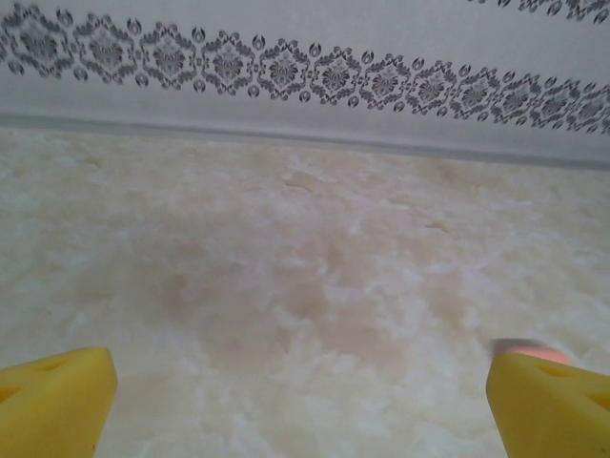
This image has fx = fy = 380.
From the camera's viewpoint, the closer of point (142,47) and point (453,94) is point (142,47).
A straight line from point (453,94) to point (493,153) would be 4.8 inches long.
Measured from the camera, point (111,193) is 14.0 inches away.
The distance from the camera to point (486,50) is 16.3 inches.
